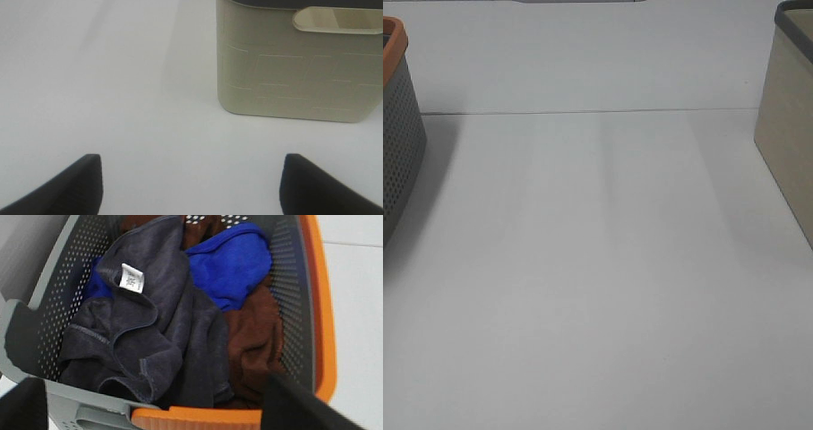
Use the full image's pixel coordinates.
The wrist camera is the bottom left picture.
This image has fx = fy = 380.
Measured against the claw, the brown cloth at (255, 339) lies right.
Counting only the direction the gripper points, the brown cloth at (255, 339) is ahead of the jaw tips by 27 centimeters.
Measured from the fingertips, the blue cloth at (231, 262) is 40 centimeters away.
